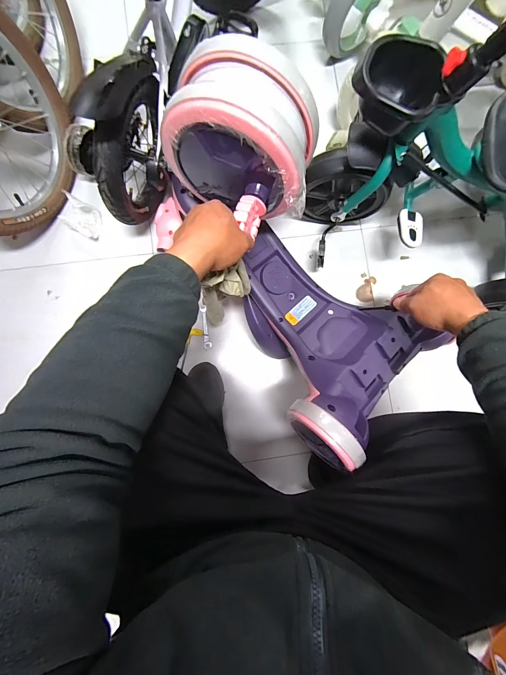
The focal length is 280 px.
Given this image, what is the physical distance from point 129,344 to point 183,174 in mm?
342

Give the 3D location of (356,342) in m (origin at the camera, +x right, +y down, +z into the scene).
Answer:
(0.206, 0.009, 0.552)

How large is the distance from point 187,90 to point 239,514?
0.547m

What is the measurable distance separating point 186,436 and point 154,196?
2.062ft

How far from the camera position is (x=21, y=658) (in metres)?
0.139

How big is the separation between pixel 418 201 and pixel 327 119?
0.340 metres

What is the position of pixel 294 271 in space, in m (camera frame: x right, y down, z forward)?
(0.091, -0.146, 0.614)

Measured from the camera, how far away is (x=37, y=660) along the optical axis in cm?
14.2

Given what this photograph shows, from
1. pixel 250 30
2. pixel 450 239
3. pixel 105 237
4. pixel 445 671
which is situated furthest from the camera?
pixel 450 239

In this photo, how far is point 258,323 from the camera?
0.629 meters

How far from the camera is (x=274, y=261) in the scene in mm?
601

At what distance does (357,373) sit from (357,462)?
152 mm

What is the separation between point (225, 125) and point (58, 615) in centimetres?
45.4

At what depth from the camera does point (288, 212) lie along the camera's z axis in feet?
2.537

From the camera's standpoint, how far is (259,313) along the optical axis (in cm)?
62.0

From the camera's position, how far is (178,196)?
531 millimetres

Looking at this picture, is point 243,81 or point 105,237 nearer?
point 243,81

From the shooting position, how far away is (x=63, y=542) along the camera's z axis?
0.172 m

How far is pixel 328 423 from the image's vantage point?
45.6 centimetres

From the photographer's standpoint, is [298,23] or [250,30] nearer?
[250,30]

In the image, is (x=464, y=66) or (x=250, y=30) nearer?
(x=464, y=66)

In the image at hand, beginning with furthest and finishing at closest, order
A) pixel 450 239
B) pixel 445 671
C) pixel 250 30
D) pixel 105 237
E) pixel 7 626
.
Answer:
1. pixel 450 239
2. pixel 105 237
3. pixel 250 30
4. pixel 445 671
5. pixel 7 626

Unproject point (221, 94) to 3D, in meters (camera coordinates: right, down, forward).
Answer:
(-0.039, -0.301, 0.344)
